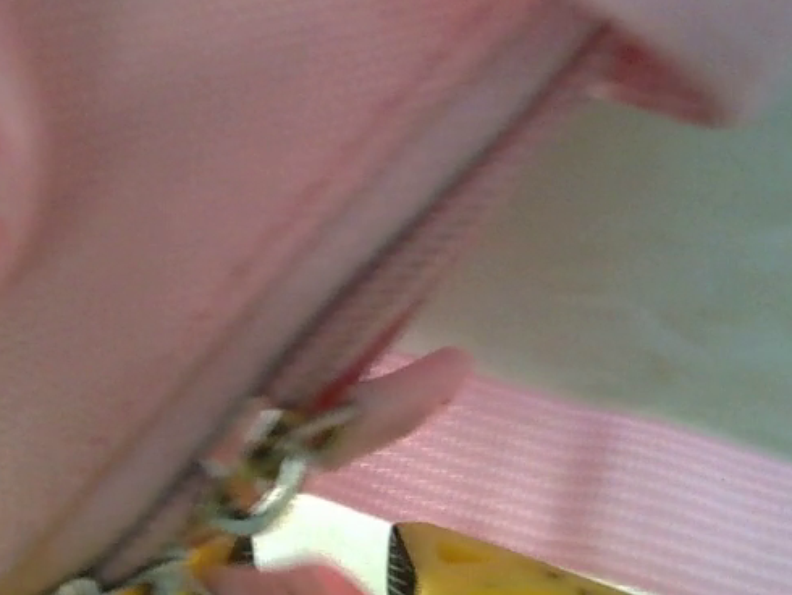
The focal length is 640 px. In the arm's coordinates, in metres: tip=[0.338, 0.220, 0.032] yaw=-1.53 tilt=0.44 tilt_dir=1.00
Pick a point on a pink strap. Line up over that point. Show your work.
Pink strap: at (610, 471)
Going straight down, the gripper lands at: (365, 490)
Gap right in the picture ~ 0.039 m
Gap up in the picture ~ 0.009 m
Picture right, in the arm's axes = (cos(yaw), sin(yaw)) = (cos(-1.53), sin(-1.53)) = (0.041, -0.999)
Picture up, in the arm's axes = (-sin(yaw), cos(yaw)) = (0.999, 0.041)
Move = gap right * picture right + gap up * picture up = 0.039 * (0.041, -0.999) + 0.009 * (0.999, 0.041) = (0.011, -0.039) m
Goal = tip + move = (0.338, 0.220) + (0.011, -0.039) = (0.349, 0.181) m
Length of the move = sqrt(0.011**2 + (-0.039)**2) = 0.041 m
Lined up already (within 0.02 m)? 0.041 >= 0.02, so no
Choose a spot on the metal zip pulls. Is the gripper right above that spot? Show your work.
Metal zip pulls: at (272, 477)
Going straight down, the gripper lands at: (365, 490)
Gap right in the picture ~ -0.001 m
Gap up in the picture ~ 0.018 m
Picture right, in the arm's axes = (cos(yaw), sin(yaw)) = (cos(-1.53), sin(-1.53)) = (0.041, -0.999)
Picture up, in the arm's axes = (-sin(yaw), cos(yaw)) = (0.999, 0.041)
Move = gap right * picture right + gap up * picture up = -0.001 * (0.041, -0.999) + 0.018 * (0.999, 0.041) = (0.018, 0.002) m
Goal = tip + move = (0.338, 0.220) + (0.018, 0.002) = (0.356, 0.222) m
Length of the move = sqrt(0.018**2 + 0.002**2) = 0.018 m
Lined up (within 0.02 m)? 0.018 < 0.02, so yes
